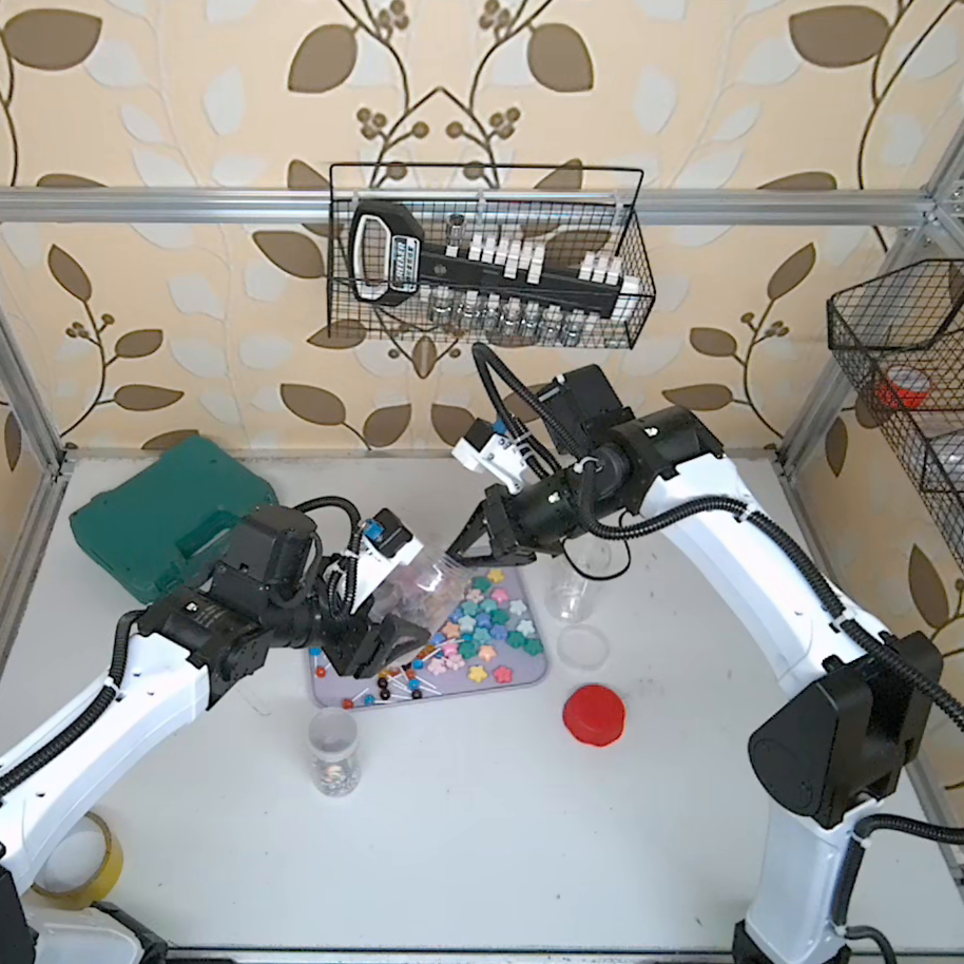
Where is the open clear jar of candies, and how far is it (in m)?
(333, 736), 0.846 m
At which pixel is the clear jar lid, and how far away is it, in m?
(584, 648), 1.012 m
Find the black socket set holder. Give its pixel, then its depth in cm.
(504, 285), 84.9 cm
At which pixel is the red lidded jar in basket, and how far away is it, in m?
(907, 389), 0.825 m
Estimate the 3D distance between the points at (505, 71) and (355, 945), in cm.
92.9
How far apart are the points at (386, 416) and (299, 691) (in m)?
0.457
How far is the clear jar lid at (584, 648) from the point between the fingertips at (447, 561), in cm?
32.3
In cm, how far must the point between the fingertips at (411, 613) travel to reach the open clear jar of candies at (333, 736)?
17.7
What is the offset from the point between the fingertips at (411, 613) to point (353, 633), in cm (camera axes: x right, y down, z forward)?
-5.6, 0.9, -8.8
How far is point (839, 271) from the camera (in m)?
1.017
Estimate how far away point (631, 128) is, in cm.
87.7
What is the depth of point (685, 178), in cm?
91.9
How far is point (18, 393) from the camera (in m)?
1.138
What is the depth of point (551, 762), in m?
0.908
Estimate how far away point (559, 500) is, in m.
0.693
